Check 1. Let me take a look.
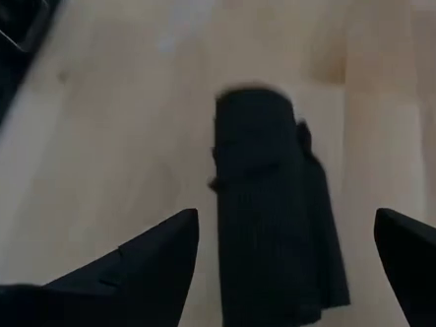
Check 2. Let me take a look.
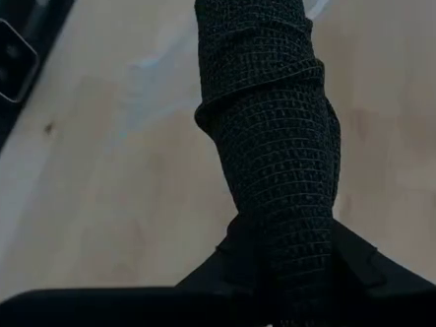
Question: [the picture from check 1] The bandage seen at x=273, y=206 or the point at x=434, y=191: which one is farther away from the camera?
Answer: The point at x=434, y=191.

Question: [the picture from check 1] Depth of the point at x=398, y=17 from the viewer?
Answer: About 197 millimeters.

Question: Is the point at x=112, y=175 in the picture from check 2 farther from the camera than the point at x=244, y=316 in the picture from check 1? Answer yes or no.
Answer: Yes.

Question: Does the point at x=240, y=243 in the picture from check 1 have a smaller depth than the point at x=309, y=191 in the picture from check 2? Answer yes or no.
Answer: No.

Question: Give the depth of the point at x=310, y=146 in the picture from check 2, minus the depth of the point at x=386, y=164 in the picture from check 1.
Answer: -81 millimeters.

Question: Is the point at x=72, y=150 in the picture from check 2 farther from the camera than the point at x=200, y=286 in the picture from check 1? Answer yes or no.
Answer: Yes.

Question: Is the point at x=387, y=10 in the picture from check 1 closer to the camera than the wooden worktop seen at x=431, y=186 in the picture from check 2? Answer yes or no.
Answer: Yes.

